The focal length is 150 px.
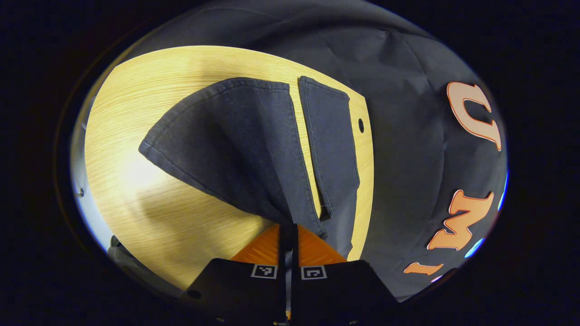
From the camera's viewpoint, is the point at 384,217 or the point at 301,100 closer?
the point at 301,100

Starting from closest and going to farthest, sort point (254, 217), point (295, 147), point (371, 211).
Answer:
point (254, 217) → point (295, 147) → point (371, 211)

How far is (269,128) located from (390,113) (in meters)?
0.616

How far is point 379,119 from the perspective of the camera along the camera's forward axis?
1.807 ft

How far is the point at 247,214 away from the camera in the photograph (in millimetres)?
168

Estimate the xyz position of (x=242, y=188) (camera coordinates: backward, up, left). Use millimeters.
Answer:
(-156, -29, 54)

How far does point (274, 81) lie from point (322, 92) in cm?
14.7

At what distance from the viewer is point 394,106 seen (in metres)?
0.472

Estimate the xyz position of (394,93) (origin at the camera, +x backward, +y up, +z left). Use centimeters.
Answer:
(-44.2, 37.3, -47.2)

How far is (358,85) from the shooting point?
1.805 ft

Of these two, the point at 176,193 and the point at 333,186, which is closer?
the point at 176,193

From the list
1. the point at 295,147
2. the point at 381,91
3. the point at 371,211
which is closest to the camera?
the point at 295,147

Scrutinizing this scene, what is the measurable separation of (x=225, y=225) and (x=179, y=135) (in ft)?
0.414

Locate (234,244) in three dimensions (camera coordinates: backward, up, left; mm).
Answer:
(-153, -117, 72)

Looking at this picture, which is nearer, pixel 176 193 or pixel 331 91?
pixel 176 193

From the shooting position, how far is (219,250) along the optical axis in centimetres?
13.8

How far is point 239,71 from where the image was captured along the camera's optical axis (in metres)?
0.157

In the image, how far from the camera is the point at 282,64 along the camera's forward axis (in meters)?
0.209

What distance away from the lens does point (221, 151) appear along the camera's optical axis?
0.138 m

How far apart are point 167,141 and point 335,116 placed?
34.3 centimetres

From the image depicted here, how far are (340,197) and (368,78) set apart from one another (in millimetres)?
630

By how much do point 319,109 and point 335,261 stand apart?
11.40 inches

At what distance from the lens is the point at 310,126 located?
0.251 m
